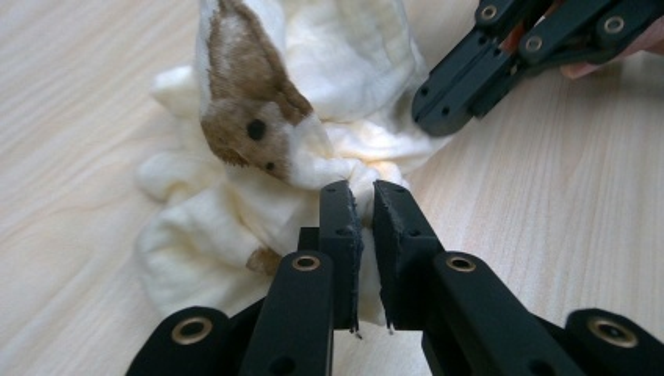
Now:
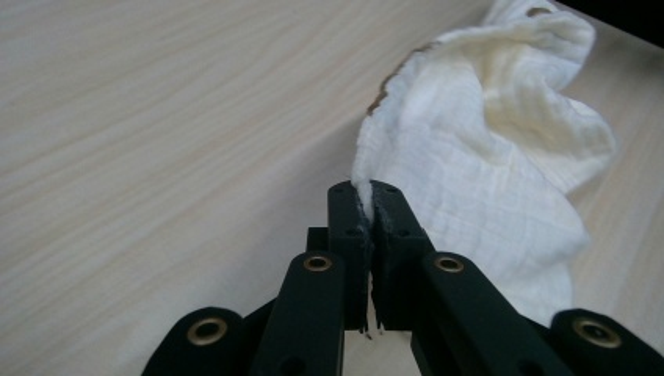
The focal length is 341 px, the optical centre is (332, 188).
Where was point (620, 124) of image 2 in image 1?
hidden
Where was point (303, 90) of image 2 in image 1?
[69, 54]
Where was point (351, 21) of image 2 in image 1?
out of view
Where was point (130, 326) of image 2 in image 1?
out of view
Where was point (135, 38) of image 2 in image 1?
out of view
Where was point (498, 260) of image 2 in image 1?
hidden
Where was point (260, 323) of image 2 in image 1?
on the gripper
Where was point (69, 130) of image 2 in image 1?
out of view
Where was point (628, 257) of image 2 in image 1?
[474, 190]
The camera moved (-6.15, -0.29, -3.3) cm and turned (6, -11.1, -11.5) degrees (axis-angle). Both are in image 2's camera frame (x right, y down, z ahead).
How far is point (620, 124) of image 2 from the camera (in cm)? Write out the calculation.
In image 1: hidden, so can't triangulate
Estimated depth ≈ 23.3 cm
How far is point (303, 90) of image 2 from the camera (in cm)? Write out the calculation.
In image 1: (69, 54)
Lens distortion: small
Corrected for the turn = (69, 54) rotated by (-6, 11.1, 11.5) degrees = (192, 69)
Parallax in x = 192 - 303 = -111 px
Pixels from centre = 192 - 332 = -140 px
Depth = (focal length · move right - pixels from centre · move ahead) / parallax = (341 · (-6.15) - (-140) · (-3.3)) / (-111) = (-2097.15 - 462) / (-111) = -2559.15 / (-111) = 23.1 cm
